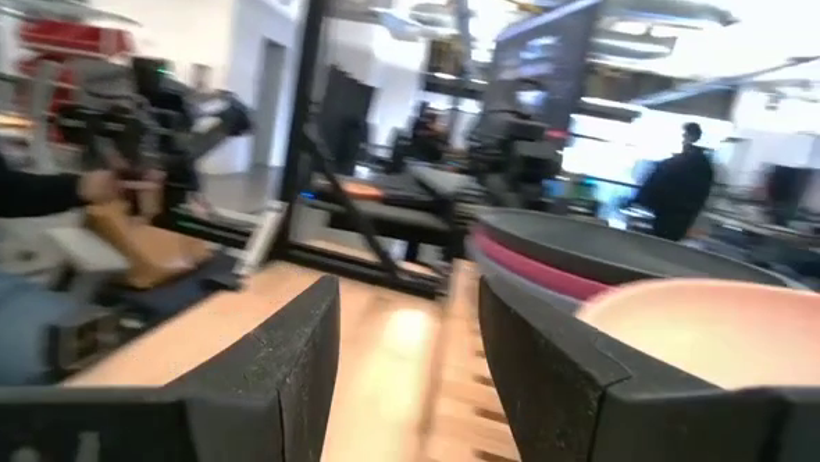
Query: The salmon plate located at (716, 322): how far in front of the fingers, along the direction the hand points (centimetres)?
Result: I'd say 7.7 centimetres.
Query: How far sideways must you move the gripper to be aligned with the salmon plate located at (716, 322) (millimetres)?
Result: 146 millimetres to the right, approximately.
